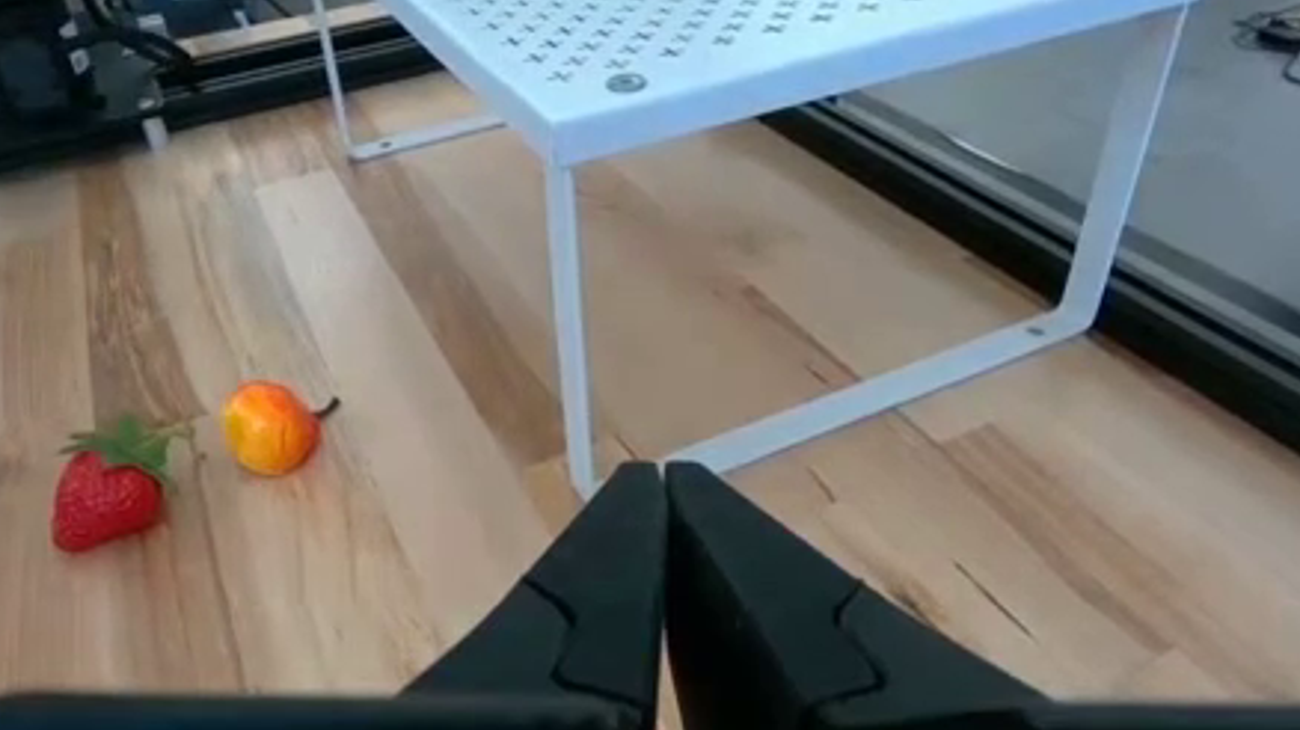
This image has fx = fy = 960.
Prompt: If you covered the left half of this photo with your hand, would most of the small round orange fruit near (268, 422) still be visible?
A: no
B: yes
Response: A

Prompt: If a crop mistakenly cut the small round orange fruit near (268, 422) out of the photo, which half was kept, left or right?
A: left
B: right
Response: B

